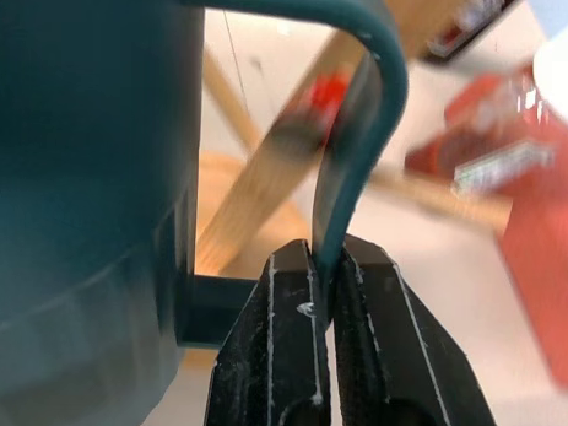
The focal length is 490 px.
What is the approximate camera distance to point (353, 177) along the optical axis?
0.075 metres

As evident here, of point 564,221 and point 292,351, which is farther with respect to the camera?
point 564,221

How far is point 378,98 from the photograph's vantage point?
6.7cm

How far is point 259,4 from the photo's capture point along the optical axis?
0.059m

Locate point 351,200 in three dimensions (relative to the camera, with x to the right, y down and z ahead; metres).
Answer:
(0.011, -0.002, 0.078)

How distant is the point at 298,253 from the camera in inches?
3.22

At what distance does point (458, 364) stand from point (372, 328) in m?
0.012

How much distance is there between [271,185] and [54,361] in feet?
0.312

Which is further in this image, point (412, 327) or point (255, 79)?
point (255, 79)

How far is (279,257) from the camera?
0.081 meters

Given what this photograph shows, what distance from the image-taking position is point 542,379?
1.044 ft

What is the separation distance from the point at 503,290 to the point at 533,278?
0.021 meters

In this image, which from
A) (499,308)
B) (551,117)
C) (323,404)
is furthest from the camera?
(499,308)

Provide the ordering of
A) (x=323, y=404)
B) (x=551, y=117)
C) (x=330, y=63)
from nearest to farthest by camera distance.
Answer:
(x=323, y=404) → (x=330, y=63) → (x=551, y=117)

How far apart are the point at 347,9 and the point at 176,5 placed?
0.071ft

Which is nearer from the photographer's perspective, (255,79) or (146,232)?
(146,232)

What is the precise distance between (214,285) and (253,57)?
257 mm

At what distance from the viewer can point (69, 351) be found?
0.077m

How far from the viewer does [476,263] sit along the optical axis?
335 millimetres

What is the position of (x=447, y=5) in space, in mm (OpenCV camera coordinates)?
(35, -44, 102)

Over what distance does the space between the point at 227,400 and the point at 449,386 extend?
2.8 cm

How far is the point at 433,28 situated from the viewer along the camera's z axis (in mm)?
107

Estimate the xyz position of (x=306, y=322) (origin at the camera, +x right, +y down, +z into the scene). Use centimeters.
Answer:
(0.3, 1.5, 6.8)
